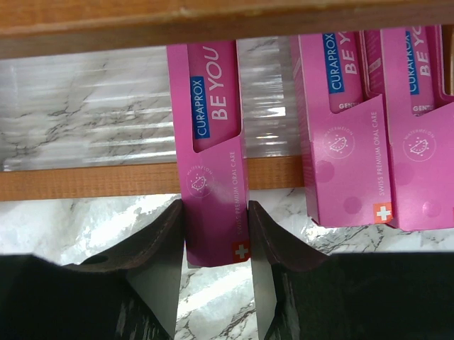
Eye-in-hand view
Suppose a robot drags the pink toothpaste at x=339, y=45 a little to the right. Relative to the image, is that away from the centre or toward the centre?
away from the centre

To turn away from the pink toothpaste, should the wrist camera pan right or left?
left

